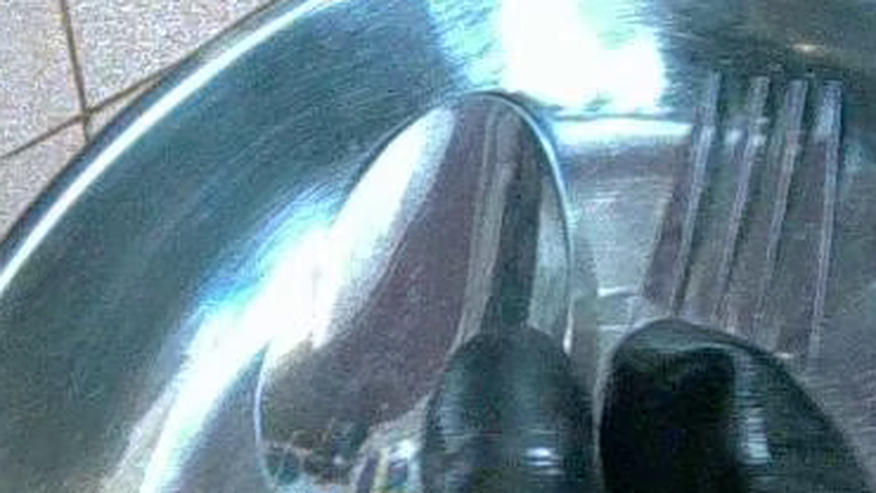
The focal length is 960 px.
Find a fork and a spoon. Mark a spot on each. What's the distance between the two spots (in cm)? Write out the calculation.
Fork: pixel (739, 259), depth ≈ 12.5 cm
Spoon: pixel (446, 247), depth ≈ 13.0 cm
Difference in the image plane ≈ 3.9 cm
Depth difference = 13.0 − 12.5 = 0.5 cm
Distance = √(difference in the image plane² + depth difference²) = √(3.9² + 0.5²) = 3.9 cm
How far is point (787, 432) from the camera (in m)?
0.074
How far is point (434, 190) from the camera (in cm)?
13.5
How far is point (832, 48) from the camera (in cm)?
12.9
